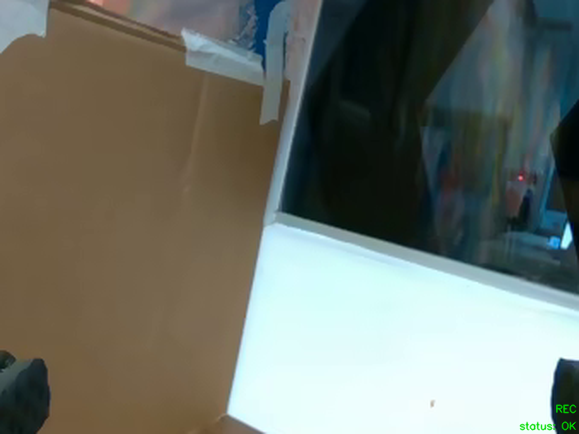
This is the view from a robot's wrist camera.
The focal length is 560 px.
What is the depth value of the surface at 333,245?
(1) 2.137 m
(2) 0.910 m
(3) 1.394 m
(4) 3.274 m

2

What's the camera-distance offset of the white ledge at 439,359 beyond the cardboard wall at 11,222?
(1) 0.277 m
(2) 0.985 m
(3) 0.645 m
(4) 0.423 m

1

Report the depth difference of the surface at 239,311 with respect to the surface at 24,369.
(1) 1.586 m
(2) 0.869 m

2

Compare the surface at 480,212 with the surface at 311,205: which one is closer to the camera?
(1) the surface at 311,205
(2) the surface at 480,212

2

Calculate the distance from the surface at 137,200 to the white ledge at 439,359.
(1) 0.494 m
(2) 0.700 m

1

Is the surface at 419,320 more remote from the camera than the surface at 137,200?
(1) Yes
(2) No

1

